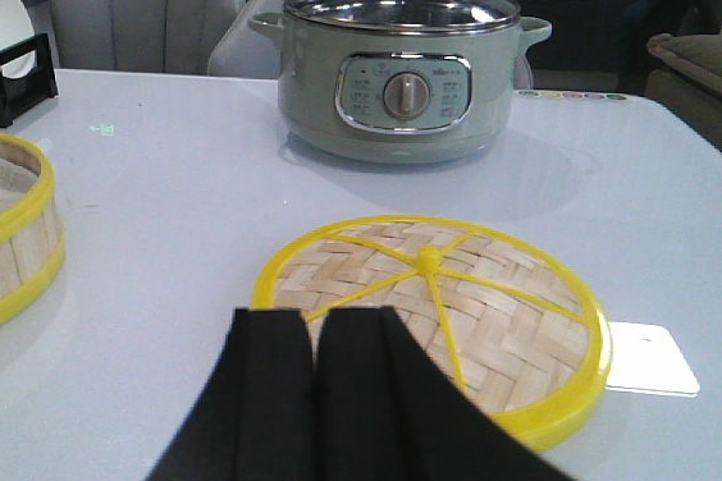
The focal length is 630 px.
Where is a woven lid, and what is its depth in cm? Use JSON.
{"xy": [510, 324], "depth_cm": 36.0}
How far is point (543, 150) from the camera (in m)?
0.676
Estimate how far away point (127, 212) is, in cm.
53.0
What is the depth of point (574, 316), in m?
0.379
